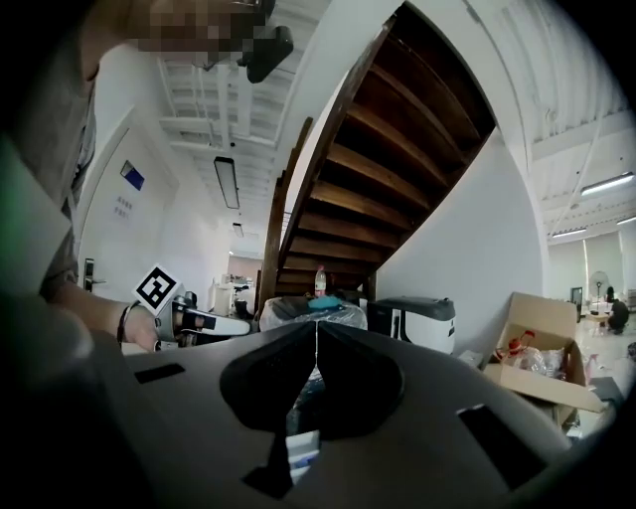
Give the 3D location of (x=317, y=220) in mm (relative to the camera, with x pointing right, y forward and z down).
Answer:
(-14, 1238, -260)

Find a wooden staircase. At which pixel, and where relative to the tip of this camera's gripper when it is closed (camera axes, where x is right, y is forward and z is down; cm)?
(397, 190), offset (61.7, 93.4, -52.5)

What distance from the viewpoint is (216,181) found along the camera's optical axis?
1981mm

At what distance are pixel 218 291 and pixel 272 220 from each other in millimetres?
3147

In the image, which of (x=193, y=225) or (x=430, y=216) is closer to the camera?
(x=430, y=216)

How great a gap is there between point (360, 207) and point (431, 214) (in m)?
0.805

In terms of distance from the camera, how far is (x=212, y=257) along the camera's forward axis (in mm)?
3165

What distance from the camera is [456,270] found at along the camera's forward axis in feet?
3.425

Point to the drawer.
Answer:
(300, 452)

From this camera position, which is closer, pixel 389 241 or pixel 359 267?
pixel 389 241

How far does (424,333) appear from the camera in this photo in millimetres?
809

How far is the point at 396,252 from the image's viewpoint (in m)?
1.663

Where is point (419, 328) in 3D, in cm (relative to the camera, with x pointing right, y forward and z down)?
(68.3, 84.3, 52.4)

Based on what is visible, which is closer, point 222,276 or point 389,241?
point 389,241

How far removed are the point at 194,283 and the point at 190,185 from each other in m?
1.717

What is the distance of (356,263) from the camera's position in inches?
74.74

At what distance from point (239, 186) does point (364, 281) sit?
96.05 inches

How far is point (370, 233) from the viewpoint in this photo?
4.777ft

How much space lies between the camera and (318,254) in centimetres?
146.1
